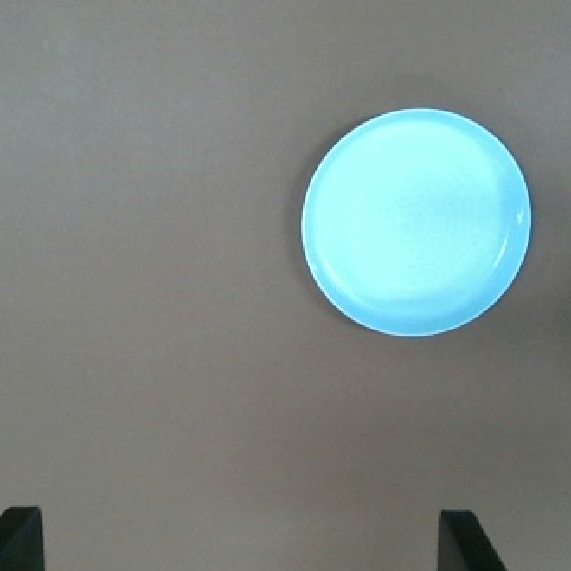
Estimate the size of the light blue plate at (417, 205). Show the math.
True size: about 18.4 cm
Opposite edges: (303, 222), (530, 222)
Apparent size = 530 - 303 = 227 px
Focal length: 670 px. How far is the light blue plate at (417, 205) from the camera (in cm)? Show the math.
Depth = focal length * true size / apparent size = 670 * 18.4 / 227 = 54.3 cm
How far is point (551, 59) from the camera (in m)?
0.533
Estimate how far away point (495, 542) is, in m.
0.624
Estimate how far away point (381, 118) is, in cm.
53.1
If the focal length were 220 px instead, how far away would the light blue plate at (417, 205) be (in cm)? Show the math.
Depth = focal length * true size / apparent size = 220 * 18.4 / 227 = 17.8 cm
